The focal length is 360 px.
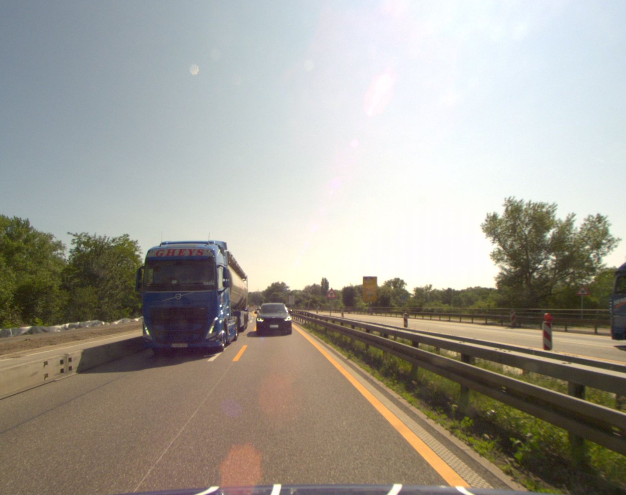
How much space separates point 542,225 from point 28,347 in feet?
134

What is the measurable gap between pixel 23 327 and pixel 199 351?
54.8 ft

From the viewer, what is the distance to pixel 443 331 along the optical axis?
83.0 feet

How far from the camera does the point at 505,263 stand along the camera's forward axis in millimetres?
40570

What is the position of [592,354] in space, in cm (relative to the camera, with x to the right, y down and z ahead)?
(1049, 415, 1418)

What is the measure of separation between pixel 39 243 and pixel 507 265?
83040 millimetres

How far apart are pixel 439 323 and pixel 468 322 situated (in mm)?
2884

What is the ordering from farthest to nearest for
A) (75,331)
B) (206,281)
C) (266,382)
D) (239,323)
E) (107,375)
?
(75,331)
(239,323)
(206,281)
(107,375)
(266,382)

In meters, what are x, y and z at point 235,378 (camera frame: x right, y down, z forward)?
(-1.81, 3.02, 7.71)

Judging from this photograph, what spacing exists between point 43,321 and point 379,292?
214 feet

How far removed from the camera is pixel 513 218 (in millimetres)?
36741

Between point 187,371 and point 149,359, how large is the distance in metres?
2.79

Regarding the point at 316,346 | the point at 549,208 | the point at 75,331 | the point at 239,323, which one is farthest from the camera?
the point at 549,208

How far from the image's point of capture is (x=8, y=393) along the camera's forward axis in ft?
18.2

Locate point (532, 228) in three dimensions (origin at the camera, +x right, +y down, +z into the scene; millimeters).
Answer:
(20349, -1419, 36677)

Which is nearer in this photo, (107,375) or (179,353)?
(107,375)

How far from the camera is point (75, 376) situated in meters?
7.62

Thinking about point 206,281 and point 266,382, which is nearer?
point 266,382

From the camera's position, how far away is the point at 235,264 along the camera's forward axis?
17.3 meters

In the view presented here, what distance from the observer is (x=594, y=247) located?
102ft

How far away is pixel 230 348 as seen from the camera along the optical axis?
44.0 ft

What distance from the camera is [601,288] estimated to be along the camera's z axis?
35.2 metres

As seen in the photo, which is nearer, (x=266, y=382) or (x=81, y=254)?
(x=266, y=382)
